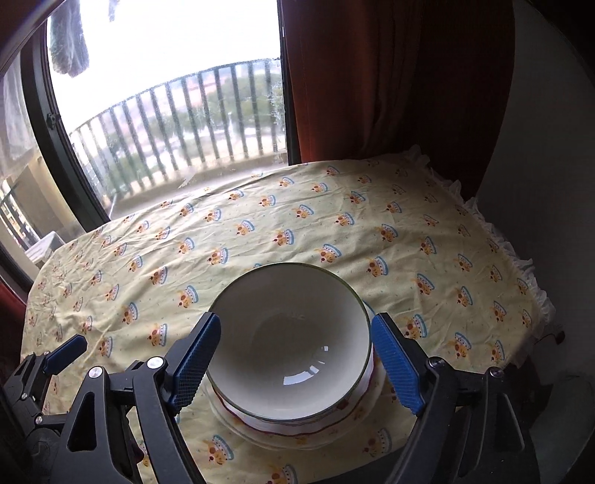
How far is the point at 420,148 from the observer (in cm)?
54.2

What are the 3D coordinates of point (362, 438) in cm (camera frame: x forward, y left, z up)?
(19.1, -7.6, -20.8)

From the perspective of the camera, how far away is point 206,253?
1.247ft

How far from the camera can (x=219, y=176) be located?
2.308 ft

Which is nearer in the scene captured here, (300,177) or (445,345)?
(445,345)

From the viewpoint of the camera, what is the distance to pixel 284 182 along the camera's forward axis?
1.670 feet

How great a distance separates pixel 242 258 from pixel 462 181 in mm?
622

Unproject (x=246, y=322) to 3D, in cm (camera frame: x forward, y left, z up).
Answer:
(18.8, 4.2, -5.7)

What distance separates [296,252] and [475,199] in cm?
45.9

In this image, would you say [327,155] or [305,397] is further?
[327,155]

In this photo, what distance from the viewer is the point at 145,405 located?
0.05m

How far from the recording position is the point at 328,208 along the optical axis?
441 millimetres

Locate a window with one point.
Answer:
(167, 93)

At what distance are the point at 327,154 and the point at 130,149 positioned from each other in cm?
60.1

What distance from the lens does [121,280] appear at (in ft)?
1.15

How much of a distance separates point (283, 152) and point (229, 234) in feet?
1.42

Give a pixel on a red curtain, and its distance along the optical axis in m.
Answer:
[391,82], 0.361 m

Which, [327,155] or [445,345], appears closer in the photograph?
[445,345]

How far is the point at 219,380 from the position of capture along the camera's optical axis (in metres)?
0.14

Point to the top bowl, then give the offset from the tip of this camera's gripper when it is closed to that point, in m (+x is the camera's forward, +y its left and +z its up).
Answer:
(290, 342), offset (0.057, 0.005, -0.037)
